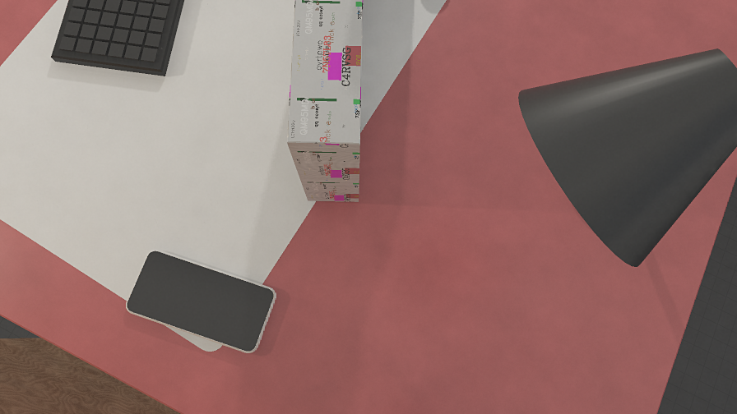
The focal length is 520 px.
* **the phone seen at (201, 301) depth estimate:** 541mm
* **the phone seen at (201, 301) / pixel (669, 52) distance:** 617mm
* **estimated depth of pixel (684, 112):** 252mm
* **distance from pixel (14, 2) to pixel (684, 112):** 720mm
